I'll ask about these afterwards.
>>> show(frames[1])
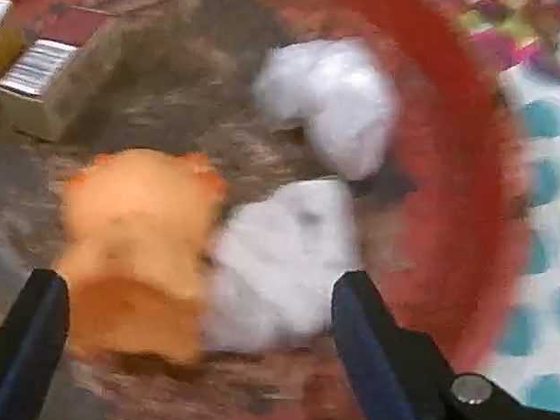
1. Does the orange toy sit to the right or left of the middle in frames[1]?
Left.
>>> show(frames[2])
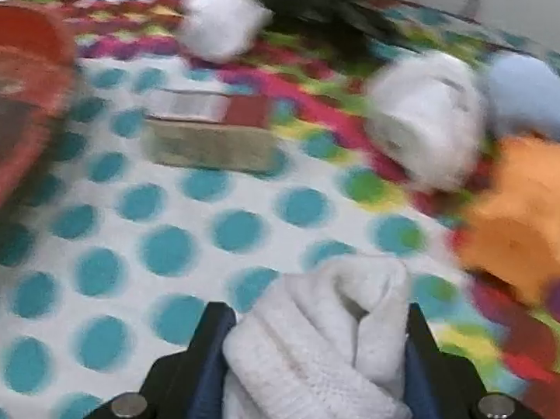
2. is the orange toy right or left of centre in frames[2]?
Right.
